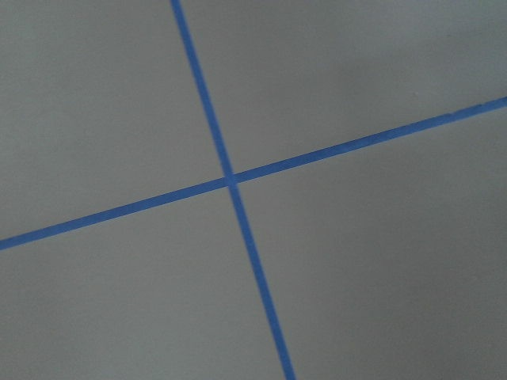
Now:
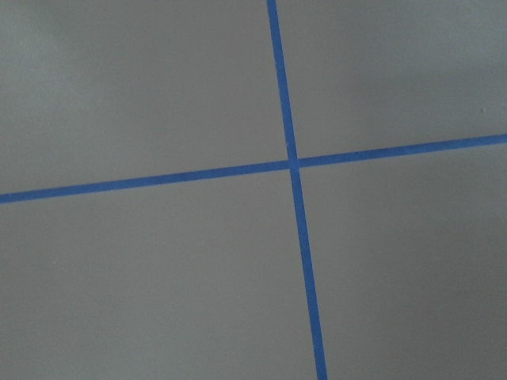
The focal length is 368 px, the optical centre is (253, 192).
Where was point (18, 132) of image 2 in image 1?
[4, 190]
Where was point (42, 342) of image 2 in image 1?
out of view
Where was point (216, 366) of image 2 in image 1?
out of view
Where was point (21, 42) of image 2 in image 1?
out of view
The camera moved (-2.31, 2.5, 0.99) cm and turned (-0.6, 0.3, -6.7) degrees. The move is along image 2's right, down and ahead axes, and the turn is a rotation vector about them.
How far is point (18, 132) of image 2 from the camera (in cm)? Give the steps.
In image 1: (4, 190)
Lens distortion: small
Corrected for the turn = (4, 190) rotated by (0.6, -0.3, 6.7) degrees = (3, 157)
Disparity in y = 157 − 132 = 25 px
Pixels from centre = 157 − 192 = -35 px
Depth = (focal length × move down − pixels from centre × move ahead) / disparity = (368 × 2.5 − (-35) × 0.99) / 25 = (920 − (-34.65)) / 25 = 954.65 / 25 = 38.2 cm
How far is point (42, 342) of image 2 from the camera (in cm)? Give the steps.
In image 1: out of view, so can't triangulate
Estimated depth ≈ 37.2 cm
